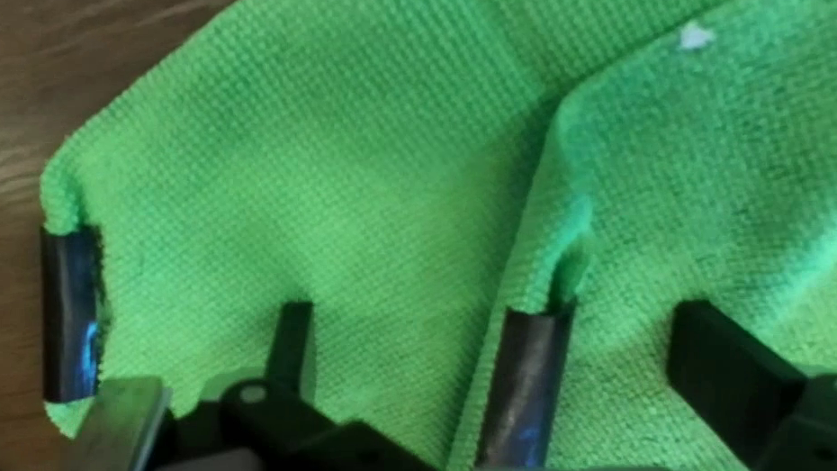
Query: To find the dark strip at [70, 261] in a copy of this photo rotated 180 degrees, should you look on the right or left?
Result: right
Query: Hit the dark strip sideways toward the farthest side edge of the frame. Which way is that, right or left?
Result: right
